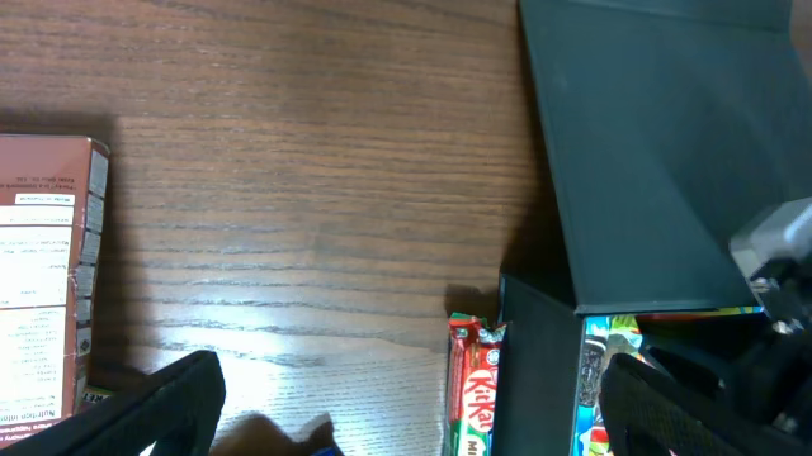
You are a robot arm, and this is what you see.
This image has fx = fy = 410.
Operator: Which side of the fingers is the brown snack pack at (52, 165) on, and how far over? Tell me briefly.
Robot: Roughly 15.4 centimeters left for the brown snack pack at (52, 165).
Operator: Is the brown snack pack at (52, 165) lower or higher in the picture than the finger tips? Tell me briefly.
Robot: The brown snack pack at (52, 165) is higher in the picture.
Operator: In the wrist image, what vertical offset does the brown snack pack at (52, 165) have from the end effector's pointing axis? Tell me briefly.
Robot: Move 1.9 centimeters up.
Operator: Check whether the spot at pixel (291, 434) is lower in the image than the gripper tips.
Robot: Yes.
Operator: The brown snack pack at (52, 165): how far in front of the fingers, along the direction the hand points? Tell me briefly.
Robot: 10.0 centimeters ahead.
